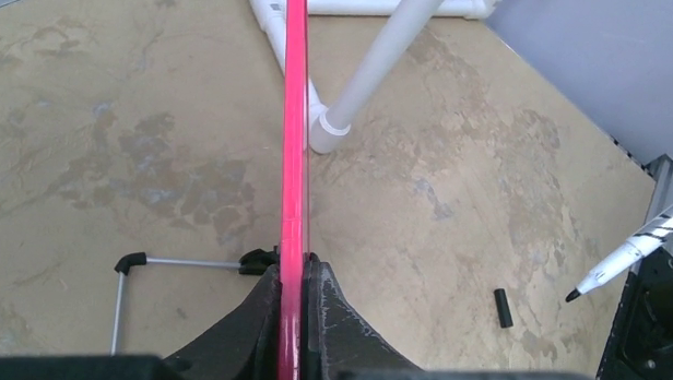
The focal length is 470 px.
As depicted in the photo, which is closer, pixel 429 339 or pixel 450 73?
pixel 429 339

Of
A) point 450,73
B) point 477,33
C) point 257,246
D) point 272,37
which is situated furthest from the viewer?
point 477,33

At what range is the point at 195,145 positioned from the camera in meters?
0.450

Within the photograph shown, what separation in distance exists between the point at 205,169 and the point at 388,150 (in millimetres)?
212

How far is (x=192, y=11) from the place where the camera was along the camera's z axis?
52.7 centimetres

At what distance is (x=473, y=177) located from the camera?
58.0 cm

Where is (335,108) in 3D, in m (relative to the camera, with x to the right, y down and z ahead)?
(-0.001, -0.076, 0.443)

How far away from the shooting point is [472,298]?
497 millimetres

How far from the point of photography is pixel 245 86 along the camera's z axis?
0.506 meters

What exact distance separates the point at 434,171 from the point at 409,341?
205 millimetres

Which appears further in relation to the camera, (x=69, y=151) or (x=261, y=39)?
(x=261, y=39)

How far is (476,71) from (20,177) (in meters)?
0.576

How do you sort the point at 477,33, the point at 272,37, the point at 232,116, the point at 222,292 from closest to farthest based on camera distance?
the point at 222,292, the point at 232,116, the point at 272,37, the point at 477,33

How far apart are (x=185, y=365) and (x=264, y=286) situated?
0.161 feet

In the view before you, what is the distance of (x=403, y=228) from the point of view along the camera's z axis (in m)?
0.503

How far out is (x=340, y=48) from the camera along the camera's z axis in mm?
589

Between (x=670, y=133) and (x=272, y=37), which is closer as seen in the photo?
(x=272, y=37)

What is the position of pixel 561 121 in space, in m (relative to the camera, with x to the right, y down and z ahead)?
(0.336, -0.102, 0.708)

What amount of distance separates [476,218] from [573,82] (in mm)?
383

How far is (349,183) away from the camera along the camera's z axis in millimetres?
502

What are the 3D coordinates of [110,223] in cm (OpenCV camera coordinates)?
(-18.9, 2.8, 38.7)

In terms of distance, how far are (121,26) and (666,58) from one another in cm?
72.5

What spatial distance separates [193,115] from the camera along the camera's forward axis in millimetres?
465
